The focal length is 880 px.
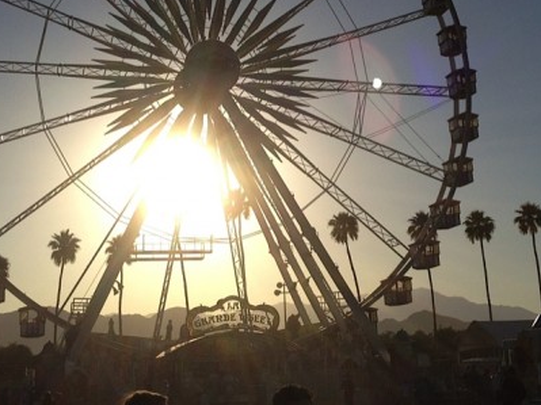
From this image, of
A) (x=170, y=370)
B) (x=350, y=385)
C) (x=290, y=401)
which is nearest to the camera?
(x=290, y=401)

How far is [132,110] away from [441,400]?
690 inches

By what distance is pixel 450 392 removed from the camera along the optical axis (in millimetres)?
44702

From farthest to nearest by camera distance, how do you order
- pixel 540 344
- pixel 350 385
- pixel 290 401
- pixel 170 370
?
pixel 170 370
pixel 350 385
pixel 540 344
pixel 290 401

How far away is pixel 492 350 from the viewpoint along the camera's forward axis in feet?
189

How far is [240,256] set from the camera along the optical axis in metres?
39.7

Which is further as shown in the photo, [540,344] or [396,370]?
[396,370]

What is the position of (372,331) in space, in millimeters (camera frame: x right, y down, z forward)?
(3967, 5006, 34471)

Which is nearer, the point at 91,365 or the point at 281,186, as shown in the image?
the point at 281,186

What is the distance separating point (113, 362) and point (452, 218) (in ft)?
76.4

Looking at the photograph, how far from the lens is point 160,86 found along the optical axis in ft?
96.9

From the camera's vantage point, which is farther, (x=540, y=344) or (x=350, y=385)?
(x=350, y=385)

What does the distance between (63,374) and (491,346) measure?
31.0 meters

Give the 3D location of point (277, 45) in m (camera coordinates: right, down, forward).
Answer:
(0.23, -5.27, 29.24)

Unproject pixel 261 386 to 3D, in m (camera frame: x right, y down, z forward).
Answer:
(-0.36, 7.17, 34.71)

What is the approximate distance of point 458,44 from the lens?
32719mm

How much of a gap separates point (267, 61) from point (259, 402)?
13.8m

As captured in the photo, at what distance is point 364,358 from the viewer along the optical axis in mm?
35787

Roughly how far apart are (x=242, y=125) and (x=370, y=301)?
9992 mm

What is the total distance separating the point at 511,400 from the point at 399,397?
597 inches

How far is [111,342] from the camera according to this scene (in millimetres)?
47652

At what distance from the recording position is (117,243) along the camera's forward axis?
3256 centimetres

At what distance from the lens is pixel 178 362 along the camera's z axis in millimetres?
43790
